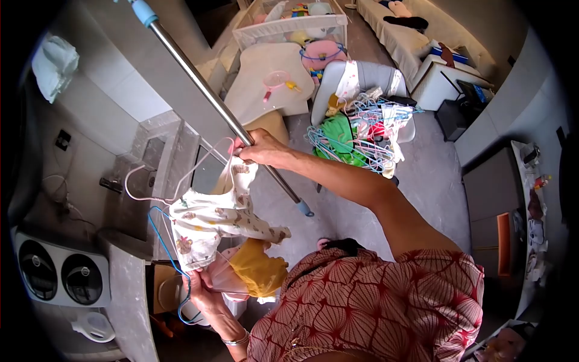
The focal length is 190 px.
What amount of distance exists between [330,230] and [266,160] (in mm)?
1061

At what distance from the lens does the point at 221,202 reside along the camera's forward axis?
331mm

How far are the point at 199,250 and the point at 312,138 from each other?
2.306 feet

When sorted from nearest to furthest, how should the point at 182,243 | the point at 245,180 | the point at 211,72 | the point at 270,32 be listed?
the point at 182,243 → the point at 245,180 → the point at 211,72 → the point at 270,32

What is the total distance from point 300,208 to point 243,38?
193.7 cm

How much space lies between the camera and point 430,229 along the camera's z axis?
0.639 ft

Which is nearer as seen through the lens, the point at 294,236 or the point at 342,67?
the point at 342,67

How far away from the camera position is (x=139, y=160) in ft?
2.560

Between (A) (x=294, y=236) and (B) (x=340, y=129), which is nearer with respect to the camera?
(B) (x=340, y=129)

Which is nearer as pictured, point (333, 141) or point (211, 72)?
point (333, 141)

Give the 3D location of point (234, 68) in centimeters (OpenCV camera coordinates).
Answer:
(-60.8, -121.4, 167.5)

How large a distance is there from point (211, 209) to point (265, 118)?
1.077m

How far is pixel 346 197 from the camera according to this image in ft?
1.094

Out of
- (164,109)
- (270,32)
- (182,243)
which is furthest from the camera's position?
(270,32)

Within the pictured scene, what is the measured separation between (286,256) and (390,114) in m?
1.130

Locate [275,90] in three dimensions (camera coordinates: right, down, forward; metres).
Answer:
(-0.113, -0.669, 1.255)

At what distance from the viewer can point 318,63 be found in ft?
4.278

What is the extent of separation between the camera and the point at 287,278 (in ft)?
1.399

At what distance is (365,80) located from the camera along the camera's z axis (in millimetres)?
821

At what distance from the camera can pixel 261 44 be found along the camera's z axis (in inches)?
61.00

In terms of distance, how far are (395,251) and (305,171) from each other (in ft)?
0.683

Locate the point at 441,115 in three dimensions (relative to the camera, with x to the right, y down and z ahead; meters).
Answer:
(1.377, -0.597, 1.193)

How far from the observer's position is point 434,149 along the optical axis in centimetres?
126.9
